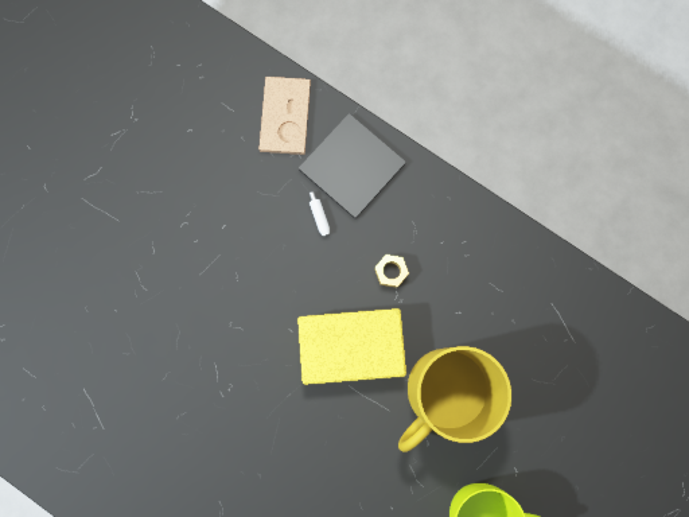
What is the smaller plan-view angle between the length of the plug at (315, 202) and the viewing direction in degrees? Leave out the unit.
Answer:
18
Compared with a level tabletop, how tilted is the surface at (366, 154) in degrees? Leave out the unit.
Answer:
0
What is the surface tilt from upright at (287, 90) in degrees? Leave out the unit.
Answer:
90
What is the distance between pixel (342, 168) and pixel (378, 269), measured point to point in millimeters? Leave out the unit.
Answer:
124
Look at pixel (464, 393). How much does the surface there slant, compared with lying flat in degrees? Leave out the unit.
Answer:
0
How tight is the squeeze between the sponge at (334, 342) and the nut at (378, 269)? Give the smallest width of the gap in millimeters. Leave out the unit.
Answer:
26
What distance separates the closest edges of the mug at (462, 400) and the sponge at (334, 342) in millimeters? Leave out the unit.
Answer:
7
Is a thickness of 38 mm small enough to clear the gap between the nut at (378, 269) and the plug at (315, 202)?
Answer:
Yes
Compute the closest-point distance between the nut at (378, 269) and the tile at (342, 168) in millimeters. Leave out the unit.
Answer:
55
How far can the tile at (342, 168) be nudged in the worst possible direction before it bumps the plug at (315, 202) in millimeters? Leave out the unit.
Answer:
9
